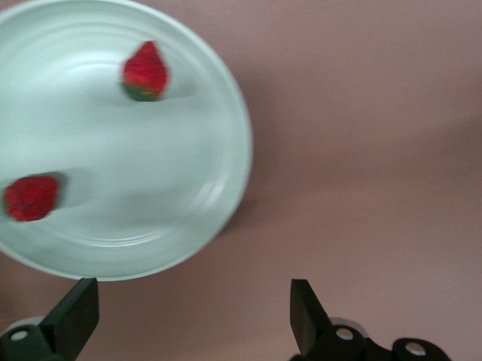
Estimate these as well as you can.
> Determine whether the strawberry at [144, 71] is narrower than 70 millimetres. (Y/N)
Y
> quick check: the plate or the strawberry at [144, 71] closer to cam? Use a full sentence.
Checking the plate against the strawberry at [144, 71], the one with less depth is the strawberry.
